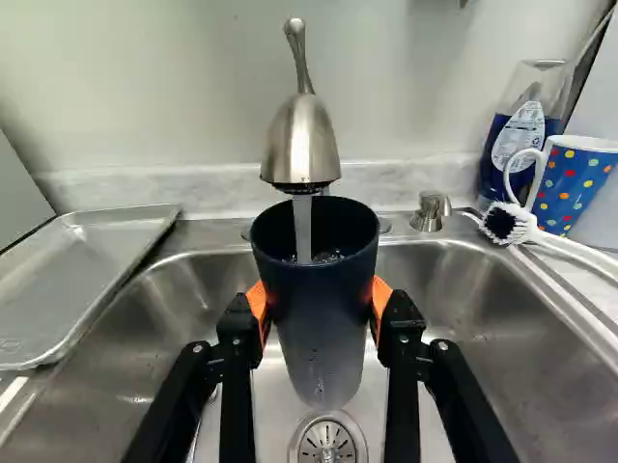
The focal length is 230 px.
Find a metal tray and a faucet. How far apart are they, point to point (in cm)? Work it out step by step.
Metal tray: at (59, 275), depth ≈ 34.0 cm
Faucet: at (435, 203), depth ≈ 36.9 cm
Offset in the image plane ≈ 59.2 cm
Depth offset = 36.9 − 34.0 = 2.9 cm
Straight-line distance = √(offset in the image plane² + depth offset²) = √(59.2² + 2.9²) = 59.3 cm
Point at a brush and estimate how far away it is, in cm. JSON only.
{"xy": [509, 224], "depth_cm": 32.8}
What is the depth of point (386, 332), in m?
0.129
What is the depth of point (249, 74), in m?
0.361
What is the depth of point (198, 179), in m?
0.433
